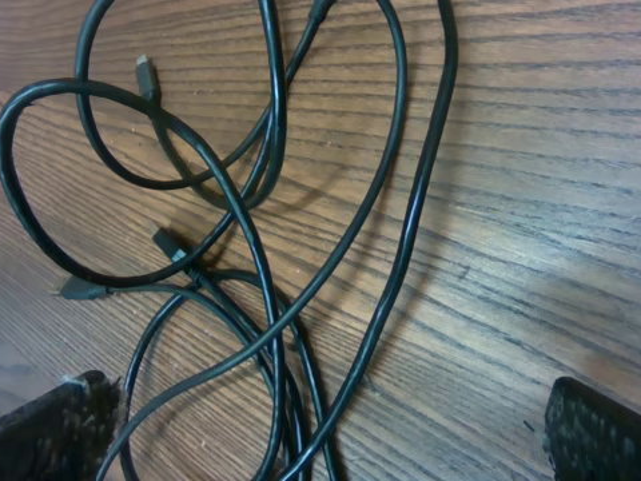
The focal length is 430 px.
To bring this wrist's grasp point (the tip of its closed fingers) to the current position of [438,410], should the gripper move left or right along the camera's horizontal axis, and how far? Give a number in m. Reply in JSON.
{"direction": "right", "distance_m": 0.038}

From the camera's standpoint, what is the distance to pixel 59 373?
0.261m

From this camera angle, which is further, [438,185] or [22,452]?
[438,185]

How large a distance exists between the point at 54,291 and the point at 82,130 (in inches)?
4.11

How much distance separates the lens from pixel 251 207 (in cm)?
19.9

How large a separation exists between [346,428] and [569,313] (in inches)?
3.56

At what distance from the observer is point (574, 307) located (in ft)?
0.436

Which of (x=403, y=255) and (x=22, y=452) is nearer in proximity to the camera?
(x=22, y=452)

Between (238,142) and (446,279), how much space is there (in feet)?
0.401

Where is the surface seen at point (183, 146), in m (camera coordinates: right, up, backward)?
(-0.073, 0.050, -0.234)

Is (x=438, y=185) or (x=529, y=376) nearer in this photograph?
(x=529, y=376)

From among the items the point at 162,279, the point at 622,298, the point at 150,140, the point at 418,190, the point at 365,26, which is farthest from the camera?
the point at 150,140

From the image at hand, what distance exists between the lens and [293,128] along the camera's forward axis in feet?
0.653

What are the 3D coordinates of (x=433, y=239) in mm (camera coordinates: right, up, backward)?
(42, 0, -159)

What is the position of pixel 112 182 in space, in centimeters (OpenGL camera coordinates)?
(-12.3, 3.5, -26.1)

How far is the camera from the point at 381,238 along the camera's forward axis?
0.556 feet

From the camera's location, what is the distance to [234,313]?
0.197 m

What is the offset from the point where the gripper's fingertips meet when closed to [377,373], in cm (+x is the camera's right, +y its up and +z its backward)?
(1.8, -1.6, -6.8)

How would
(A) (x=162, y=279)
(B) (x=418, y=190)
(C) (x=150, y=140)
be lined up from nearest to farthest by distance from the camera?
1. (B) (x=418, y=190)
2. (A) (x=162, y=279)
3. (C) (x=150, y=140)

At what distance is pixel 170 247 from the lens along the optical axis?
0.698 ft

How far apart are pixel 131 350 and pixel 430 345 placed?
0.161 meters

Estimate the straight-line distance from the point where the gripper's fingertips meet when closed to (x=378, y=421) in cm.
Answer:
7.5

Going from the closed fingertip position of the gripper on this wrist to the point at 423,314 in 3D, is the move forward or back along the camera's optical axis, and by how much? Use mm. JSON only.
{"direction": "forward", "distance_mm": 62}

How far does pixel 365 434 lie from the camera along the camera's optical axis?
0.162m

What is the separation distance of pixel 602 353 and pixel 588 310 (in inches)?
0.52

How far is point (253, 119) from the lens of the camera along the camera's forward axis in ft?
0.695

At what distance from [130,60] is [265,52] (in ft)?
0.354
